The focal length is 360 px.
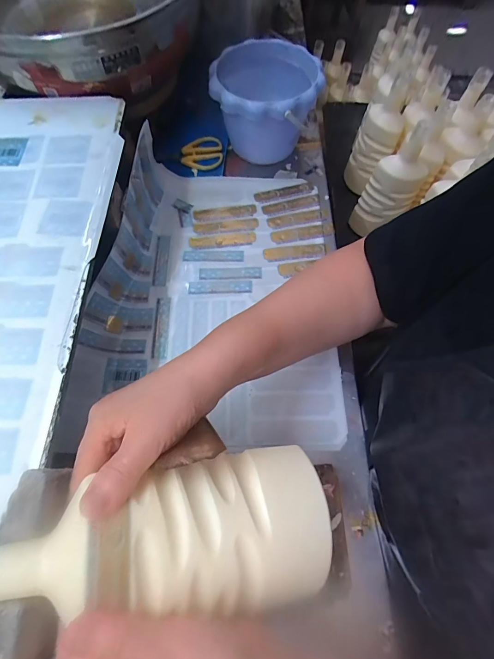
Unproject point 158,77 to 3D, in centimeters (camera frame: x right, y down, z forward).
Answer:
(-11.2, -31.7, 44.9)

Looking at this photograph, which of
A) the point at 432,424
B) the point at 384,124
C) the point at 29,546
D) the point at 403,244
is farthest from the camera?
the point at 384,124

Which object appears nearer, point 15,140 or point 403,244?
point 403,244

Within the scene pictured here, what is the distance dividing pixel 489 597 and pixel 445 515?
4.6 centimetres

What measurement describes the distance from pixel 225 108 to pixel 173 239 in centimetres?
18.1

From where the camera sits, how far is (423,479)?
0.846 ft

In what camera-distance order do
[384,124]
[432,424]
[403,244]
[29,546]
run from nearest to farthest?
[29,546] → [432,424] → [403,244] → [384,124]

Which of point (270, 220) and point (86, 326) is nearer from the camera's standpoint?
point (86, 326)

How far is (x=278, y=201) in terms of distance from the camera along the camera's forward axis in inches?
20.81

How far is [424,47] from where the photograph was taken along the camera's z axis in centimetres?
142.5

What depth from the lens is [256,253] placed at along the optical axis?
0.488 m

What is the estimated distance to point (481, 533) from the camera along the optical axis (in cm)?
22.5

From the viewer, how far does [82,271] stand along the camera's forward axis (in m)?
0.329

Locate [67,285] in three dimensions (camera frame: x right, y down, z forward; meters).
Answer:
(-0.163, -0.040, 0.323)

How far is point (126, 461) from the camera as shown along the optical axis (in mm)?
224

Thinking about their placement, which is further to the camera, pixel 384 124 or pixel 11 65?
pixel 384 124

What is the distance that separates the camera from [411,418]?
0.266 metres

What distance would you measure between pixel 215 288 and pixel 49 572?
0.328 metres

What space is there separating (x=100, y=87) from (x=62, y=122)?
0.217ft

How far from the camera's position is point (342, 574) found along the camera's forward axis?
12.19 inches

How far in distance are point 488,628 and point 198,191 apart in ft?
1.796

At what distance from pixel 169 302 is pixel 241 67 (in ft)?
1.194

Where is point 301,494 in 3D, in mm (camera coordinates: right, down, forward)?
(40, 122, 263)
